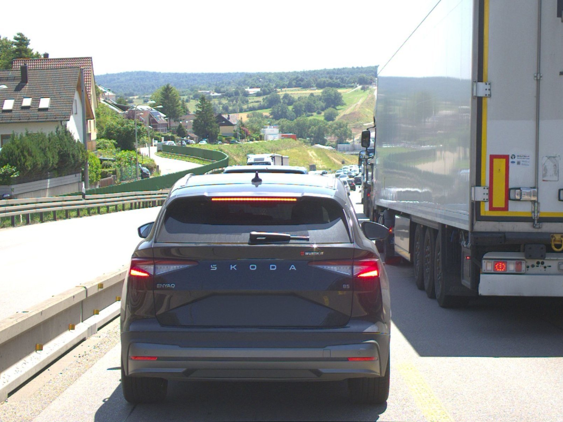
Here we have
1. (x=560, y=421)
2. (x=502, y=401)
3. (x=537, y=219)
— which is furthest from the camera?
(x=537, y=219)

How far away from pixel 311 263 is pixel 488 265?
479cm

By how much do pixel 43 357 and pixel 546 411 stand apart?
4.09m

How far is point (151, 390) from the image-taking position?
25.5ft

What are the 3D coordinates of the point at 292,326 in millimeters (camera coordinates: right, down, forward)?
(65, 699, 7342)

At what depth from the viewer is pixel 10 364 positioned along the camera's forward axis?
876 cm

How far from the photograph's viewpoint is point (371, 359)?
23.8ft

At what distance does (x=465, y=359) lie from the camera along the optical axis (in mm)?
10666

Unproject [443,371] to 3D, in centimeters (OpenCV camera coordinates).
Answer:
(134, 132, 996)

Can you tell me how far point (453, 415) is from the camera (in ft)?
26.4

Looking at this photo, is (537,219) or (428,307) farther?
(428,307)

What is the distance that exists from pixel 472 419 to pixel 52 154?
72.8 meters

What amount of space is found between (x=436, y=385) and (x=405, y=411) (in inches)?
46.8

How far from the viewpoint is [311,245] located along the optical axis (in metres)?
7.30

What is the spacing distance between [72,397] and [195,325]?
1881 millimetres

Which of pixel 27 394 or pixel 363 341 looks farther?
pixel 27 394

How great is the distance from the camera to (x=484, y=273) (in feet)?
40.0

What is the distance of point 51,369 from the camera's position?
9.86 m

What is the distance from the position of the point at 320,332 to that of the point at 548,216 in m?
5.02

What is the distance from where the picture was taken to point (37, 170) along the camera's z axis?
76468 millimetres

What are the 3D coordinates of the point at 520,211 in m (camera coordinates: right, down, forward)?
(2.31, 0.00, 11.62)

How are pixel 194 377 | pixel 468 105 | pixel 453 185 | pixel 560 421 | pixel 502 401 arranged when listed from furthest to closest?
1. pixel 453 185
2. pixel 468 105
3. pixel 502 401
4. pixel 560 421
5. pixel 194 377

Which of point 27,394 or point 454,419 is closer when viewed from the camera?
point 454,419
